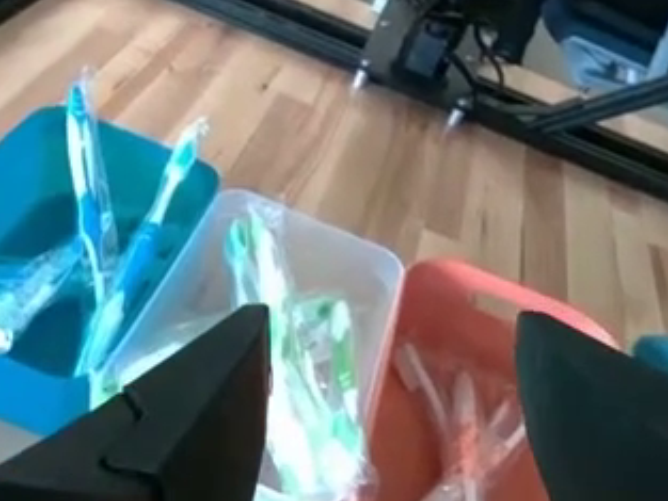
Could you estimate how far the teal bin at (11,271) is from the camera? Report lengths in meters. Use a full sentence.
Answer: The teal bin at (11,271) appears at a camera distance of 0.37 meters.
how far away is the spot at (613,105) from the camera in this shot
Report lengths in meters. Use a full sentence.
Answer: From where the picture was taken, the spot at (613,105) is about 0.71 meters away.
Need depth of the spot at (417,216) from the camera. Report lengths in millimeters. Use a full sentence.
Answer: From the lens, the spot at (417,216) is about 593 millimeters away.
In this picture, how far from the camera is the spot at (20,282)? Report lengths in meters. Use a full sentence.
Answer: Along the camera's viewing axis, the spot at (20,282) is 0.36 meters out.
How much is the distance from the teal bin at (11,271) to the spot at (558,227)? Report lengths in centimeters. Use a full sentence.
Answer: The real-world distance between the teal bin at (11,271) and the spot at (558,227) is approximately 47 centimeters.
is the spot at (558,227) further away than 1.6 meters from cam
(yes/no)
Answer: no
